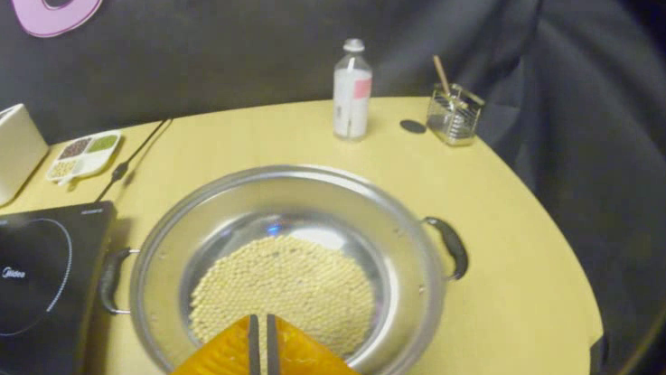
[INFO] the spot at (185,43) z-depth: 45.3cm
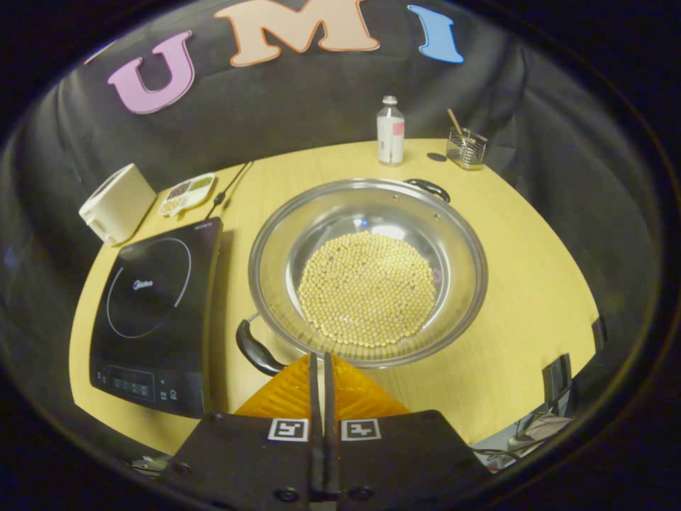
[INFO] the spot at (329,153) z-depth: 57.5cm
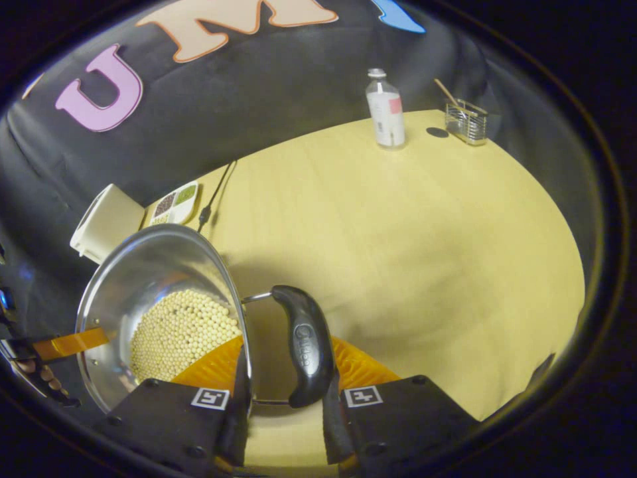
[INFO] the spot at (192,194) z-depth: 44.3cm
